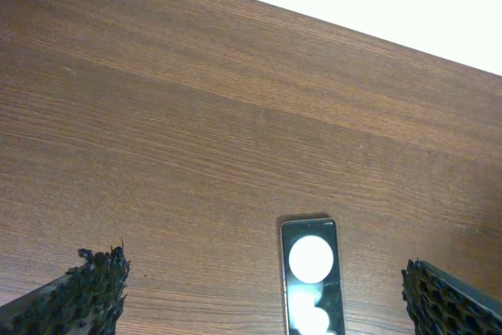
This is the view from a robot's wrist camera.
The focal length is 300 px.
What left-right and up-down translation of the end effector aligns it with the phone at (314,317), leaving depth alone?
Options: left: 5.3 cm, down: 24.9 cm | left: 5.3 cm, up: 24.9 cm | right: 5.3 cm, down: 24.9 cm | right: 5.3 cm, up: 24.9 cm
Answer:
right: 5.3 cm, down: 24.9 cm
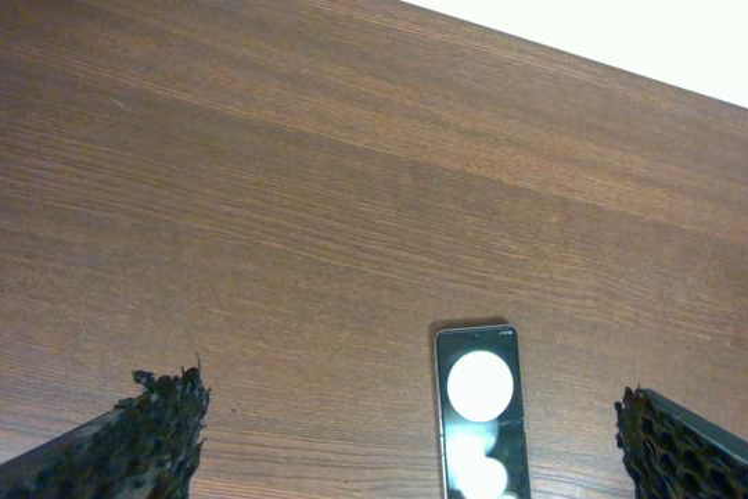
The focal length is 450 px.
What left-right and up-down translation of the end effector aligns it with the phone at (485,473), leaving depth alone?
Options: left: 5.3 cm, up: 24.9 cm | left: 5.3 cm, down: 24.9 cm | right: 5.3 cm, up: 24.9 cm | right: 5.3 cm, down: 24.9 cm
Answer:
right: 5.3 cm, down: 24.9 cm
